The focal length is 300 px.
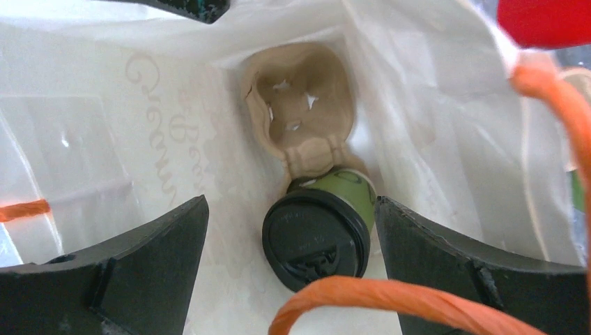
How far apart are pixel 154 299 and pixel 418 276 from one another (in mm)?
83

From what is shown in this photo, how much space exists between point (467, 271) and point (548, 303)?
1.9cm

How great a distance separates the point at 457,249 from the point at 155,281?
88 mm

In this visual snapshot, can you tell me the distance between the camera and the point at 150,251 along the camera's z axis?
89 mm

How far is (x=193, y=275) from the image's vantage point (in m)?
0.126

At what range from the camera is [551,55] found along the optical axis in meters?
0.382

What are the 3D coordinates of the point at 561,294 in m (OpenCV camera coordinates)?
(0.042, 0.020, 0.047)

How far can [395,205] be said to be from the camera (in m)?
0.125

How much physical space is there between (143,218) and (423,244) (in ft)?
0.420

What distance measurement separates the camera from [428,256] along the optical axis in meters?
0.090

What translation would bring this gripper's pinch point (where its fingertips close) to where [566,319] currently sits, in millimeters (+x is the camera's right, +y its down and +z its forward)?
(46, 8, -101)

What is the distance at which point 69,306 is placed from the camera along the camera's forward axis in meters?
0.058

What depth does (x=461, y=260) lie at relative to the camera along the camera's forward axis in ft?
0.242

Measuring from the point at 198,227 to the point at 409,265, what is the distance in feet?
0.286

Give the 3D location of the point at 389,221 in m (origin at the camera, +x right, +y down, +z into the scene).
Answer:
(0.040, 0.022, 0.125)

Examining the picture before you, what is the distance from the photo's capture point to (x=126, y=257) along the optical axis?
76 mm

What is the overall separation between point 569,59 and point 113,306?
540 mm

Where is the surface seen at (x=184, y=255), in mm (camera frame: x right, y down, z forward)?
(-42, 33, 115)

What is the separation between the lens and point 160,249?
9.5 centimetres

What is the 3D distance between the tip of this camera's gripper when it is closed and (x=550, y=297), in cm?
11.0
